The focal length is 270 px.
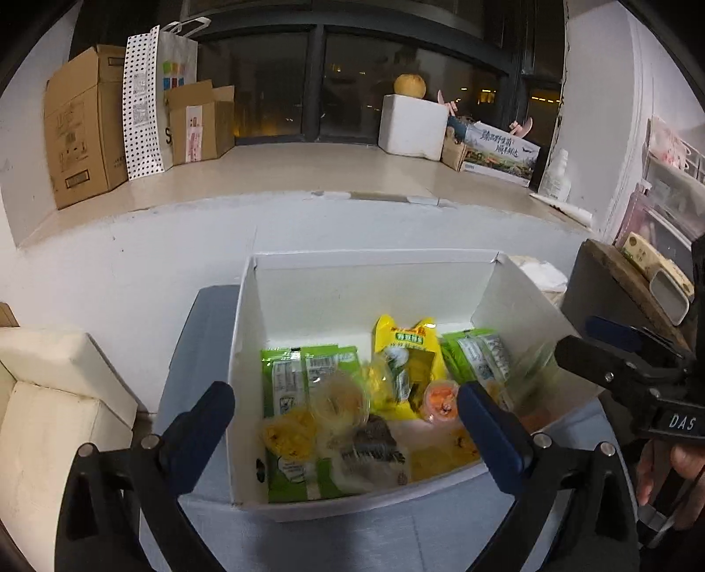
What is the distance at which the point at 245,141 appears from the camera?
70.6 centimetres

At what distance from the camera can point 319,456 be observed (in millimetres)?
187

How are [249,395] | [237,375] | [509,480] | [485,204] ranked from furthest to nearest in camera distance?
[485,204] > [249,395] > [237,375] > [509,480]

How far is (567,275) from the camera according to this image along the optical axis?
0.547 m

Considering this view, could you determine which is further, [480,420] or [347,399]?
[347,399]

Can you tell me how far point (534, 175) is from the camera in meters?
0.662

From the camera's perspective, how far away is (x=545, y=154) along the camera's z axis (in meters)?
0.602

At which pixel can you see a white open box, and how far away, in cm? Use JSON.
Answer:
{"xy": [304, 304], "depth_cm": 27.6}

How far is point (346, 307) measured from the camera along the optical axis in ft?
0.947

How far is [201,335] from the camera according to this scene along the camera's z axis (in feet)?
1.008

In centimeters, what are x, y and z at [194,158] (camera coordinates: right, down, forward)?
(-37.8, -36.2, 52.2)

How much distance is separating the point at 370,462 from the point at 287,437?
0.223ft

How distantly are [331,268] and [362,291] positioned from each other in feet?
0.147

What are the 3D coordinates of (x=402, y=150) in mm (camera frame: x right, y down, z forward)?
(154, -430, 656)

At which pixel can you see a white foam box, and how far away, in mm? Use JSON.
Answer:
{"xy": [414, 126], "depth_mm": 606}

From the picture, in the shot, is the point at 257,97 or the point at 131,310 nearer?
the point at 131,310

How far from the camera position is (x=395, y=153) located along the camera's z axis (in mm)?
663

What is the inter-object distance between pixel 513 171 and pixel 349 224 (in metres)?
0.647

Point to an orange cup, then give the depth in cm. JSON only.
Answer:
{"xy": [441, 401], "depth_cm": 22.6}

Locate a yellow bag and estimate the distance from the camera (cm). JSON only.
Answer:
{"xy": [408, 348], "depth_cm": 26.7}

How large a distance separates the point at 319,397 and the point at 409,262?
156 mm
